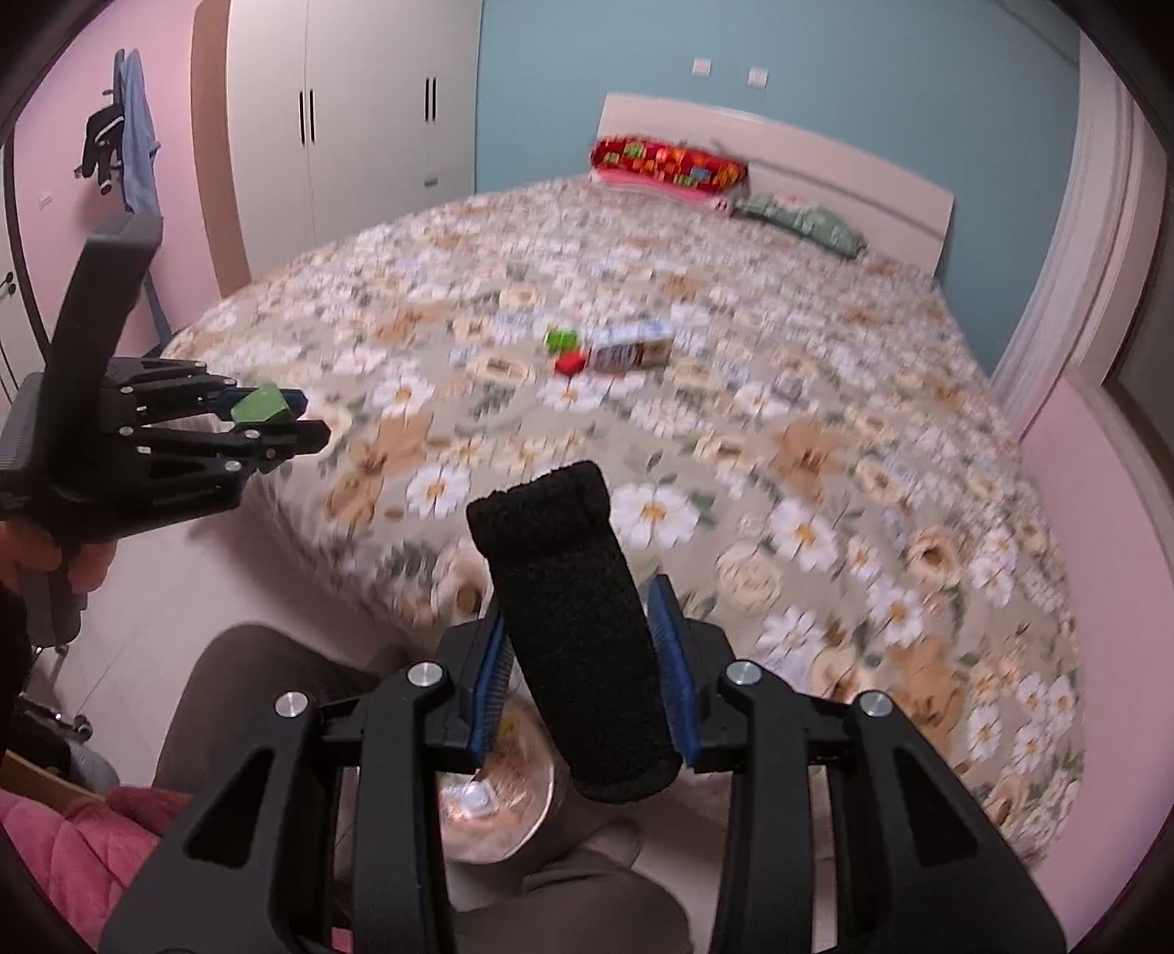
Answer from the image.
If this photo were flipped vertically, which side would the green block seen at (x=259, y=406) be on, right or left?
left
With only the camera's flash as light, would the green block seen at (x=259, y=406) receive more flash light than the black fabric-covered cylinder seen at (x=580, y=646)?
no
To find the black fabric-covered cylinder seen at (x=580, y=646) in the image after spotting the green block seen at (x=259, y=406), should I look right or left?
right
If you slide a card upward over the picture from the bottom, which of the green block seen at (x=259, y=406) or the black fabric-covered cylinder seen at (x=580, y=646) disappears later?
the green block
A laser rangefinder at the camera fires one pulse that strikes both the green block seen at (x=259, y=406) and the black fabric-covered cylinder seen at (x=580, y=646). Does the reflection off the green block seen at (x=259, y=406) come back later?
yes
